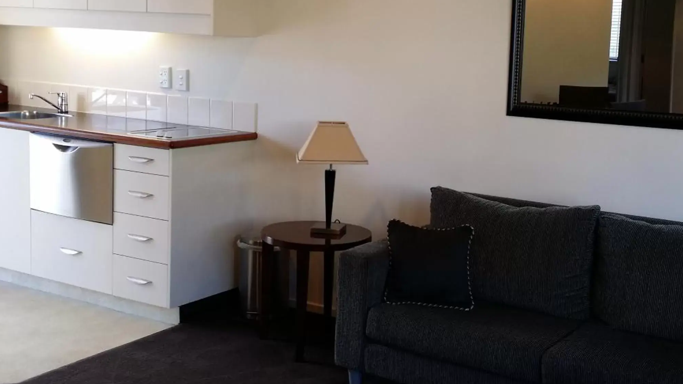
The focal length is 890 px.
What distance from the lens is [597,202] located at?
374cm

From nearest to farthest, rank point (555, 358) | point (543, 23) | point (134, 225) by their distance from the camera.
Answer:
point (555, 358)
point (543, 23)
point (134, 225)

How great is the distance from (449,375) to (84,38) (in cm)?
316

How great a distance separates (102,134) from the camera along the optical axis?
4429 millimetres

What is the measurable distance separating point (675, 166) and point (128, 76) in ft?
10.1

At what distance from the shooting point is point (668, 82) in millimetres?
3471

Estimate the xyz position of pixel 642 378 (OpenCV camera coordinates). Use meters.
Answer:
(0.98, 0.61, 2.89)

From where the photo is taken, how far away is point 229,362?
397 cm

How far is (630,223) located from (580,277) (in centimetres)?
28

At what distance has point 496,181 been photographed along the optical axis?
3.99 meters

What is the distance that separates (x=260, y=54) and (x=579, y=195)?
1.84 metres

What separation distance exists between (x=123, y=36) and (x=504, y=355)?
3.03 metres

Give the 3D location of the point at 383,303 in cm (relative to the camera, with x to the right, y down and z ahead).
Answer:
(17, 44, 355)

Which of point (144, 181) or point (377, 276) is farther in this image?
point (144, 181)

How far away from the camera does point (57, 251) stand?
474 centimetres

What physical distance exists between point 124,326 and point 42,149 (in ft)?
3.39

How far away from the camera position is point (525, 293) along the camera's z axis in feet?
11.4

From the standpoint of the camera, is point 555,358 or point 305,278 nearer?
point 555,358

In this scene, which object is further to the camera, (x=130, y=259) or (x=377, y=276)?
(x=130, y=259)

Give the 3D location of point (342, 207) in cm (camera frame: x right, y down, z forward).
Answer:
(1, 8, 452)

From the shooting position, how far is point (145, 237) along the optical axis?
4.38 m

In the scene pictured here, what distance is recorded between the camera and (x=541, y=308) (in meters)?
3.45

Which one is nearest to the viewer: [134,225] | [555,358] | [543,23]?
[555,358]
